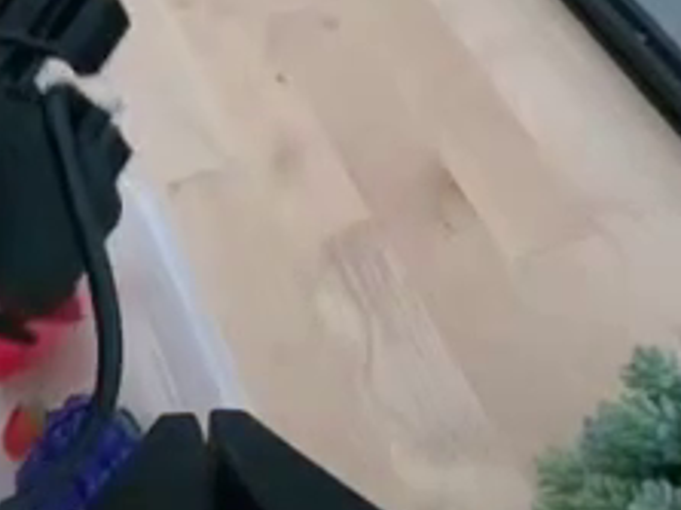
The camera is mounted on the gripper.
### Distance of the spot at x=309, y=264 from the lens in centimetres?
51

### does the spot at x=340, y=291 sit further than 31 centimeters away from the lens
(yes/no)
yes

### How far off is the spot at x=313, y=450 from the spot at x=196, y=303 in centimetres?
9

